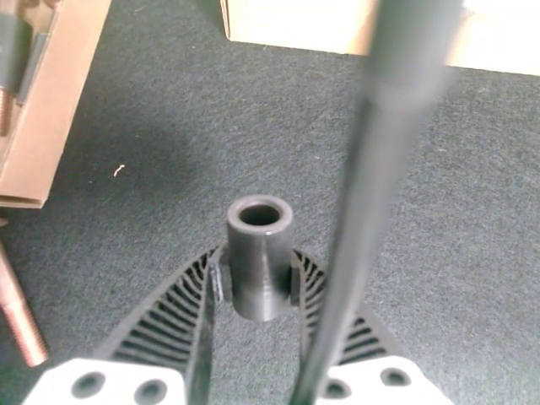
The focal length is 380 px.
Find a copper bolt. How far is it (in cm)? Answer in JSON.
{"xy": [19, 315], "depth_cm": 17.6}
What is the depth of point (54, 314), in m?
0.185
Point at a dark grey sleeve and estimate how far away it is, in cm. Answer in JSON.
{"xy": [259, 245], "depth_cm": 10.7}
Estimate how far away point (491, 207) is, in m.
0.208
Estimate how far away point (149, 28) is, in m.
0.207
